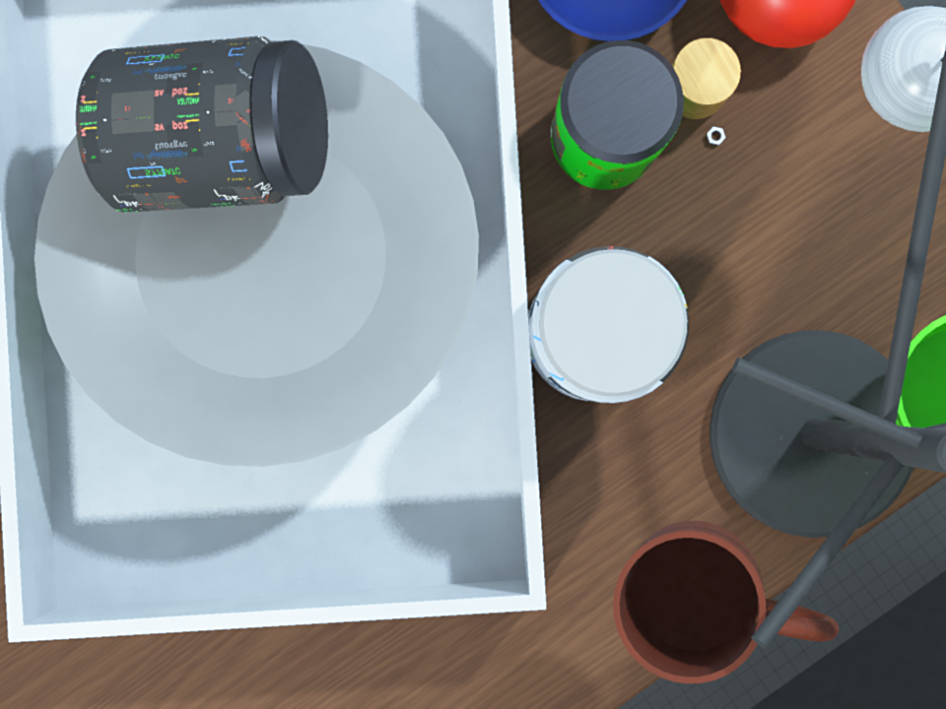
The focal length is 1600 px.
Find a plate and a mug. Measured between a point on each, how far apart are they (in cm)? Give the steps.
Plate: at (270, 290), depth ≈ 91.1 cm
Mug: at (699, 604), depth ≈ 83.3 cm
Gap in the image plane ≈ 28.7 cm
Depth gap = 91.1 - 83.3 = 7.8 cm
Distance = √(gap in the image plane² + depth gap²) = √(28.7² + 7.8²) = 29.7 cm
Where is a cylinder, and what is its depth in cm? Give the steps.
Pixel: (707, 76)
Opposite edges: (700, 38), (715, 111)
Span in pixels = √((715 - 700)² + (111 - 38)²) = 75 px
Real span ≈ 4.2 cm
Depth = focal length × real span / span in pixels = 1600 × 4.2 / 75 = 89.6 cm
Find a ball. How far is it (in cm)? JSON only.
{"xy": [906, 67], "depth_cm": 74.7}
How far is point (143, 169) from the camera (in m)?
0.836
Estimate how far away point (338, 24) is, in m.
0.970
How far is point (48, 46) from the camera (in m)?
0.971
